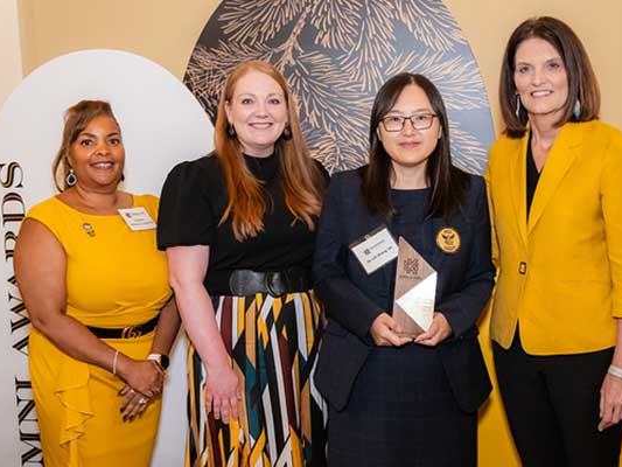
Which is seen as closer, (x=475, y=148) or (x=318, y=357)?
(x=318, y=357)

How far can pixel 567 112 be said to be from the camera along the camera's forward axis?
6.30ft

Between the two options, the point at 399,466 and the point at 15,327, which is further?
the point at 15,327

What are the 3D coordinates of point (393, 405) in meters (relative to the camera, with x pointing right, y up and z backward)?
(0.25, -0.51, -1.99)

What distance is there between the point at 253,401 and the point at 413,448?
1.71 feet

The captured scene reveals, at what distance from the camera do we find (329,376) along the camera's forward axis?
6.68 feet

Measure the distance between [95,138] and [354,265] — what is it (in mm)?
1046

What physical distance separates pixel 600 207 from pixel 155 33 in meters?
2.15

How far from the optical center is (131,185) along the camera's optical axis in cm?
266

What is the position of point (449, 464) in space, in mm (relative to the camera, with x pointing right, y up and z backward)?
(419, -696, -2025)

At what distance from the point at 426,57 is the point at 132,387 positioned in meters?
1.74

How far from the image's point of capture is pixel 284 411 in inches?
85.8

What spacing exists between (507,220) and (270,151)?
80 cm

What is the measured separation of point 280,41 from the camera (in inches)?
116

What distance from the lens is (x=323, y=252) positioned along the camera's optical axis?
6.74 feet

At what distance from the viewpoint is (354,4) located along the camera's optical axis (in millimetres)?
2854

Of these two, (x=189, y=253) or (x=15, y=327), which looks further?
(x=15, y=327)

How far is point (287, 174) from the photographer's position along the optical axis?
2.26 m

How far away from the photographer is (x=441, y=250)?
1.96 metres

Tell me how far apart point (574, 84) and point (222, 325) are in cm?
127

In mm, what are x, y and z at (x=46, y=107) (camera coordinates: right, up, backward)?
(-1044, 495, -2680)
